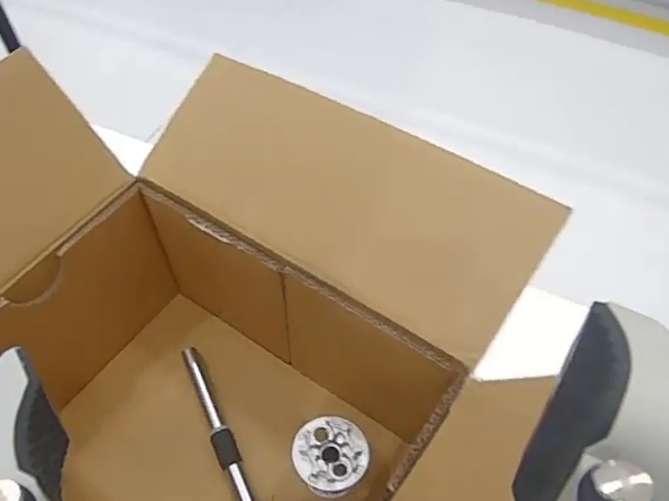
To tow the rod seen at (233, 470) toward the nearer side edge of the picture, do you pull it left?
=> yes
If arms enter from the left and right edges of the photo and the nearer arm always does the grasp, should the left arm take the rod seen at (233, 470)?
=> yes
